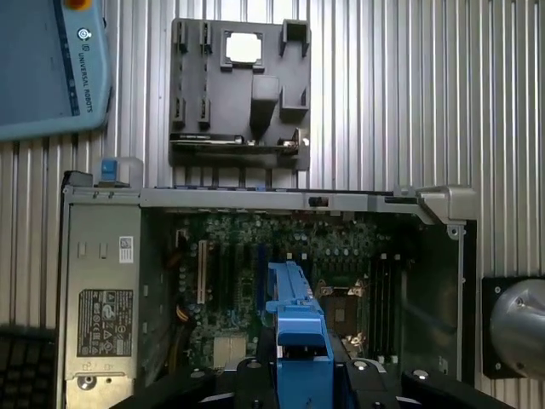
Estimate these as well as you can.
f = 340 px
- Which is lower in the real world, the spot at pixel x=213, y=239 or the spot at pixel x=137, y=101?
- The spot at pixel x=137, y=101
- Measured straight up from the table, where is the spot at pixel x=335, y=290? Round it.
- 2 centimetres
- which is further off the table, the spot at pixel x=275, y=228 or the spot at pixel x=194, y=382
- The spot at pixel x=194, y=382
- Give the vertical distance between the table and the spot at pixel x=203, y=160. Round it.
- 0 centimetres
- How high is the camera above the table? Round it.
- 50 centimetres
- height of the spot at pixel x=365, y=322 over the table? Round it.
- 2 centimetres
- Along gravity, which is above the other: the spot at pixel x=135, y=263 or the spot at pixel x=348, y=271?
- The spot at pixel x=135, y=263
